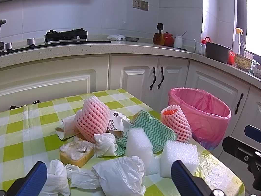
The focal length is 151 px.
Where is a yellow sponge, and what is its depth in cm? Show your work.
Pixel: (77, 152)
Edge pixels: (59, 148), (92, 156)
Apparent span = sqrt((92 - 59)^2 + (156 - 148)^2) = 34 px
Physical span ≈ 7.0 cm
Depth = focal length * physical span / apparent span = 151 * 7.0 / 34 = 31.1 cm
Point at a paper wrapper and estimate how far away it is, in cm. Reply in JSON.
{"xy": [117, 124], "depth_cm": 35.4}
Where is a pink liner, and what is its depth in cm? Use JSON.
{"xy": [200, 116], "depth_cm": 36.2}
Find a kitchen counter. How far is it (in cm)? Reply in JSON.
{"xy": [61, 55], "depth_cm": 47.7}
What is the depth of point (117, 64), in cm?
63.5
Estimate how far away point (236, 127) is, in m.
0.642
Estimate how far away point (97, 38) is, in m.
1.035
